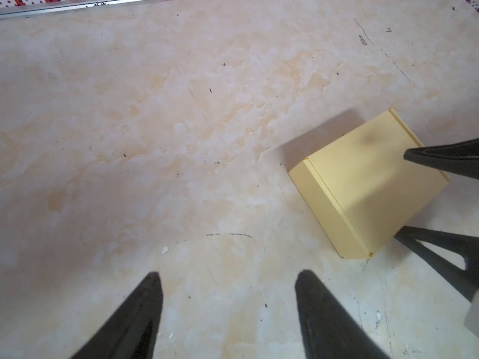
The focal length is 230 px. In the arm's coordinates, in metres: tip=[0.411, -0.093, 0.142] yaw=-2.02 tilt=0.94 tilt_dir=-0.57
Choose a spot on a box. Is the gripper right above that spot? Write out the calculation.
Box: pixel (366, 184)
Going straight down, the gripper lands at: (206, 282)
Error right in the image ~ 0.161 m
Error up in the image ~ 0.083 m
Image right, in the arm's axes = (cos(yaw), sin(yaw)) = (cos(-2.02), sin(-2.02)) = (-0.434, -0.901)
Image up, in the arm's axes = (-sin(yaw), cos(yaw)) = (0.901, -0.434)
Move = error right * image right + error up * image up = 0.161 * (-0.434, -0.901) + 0.083 * (0.901, -0.434) = (0.005, -0.181) m
Target = tip + move = (0.411, -0.093) + (0.005, -0.181) = (0.416, -0.274) m
Length of the move = sqrt(0.005**2 + (-0.181)**2) = 0.181 m
Lined up (within 0.02 m)? 0.181 >= 0.02, so no
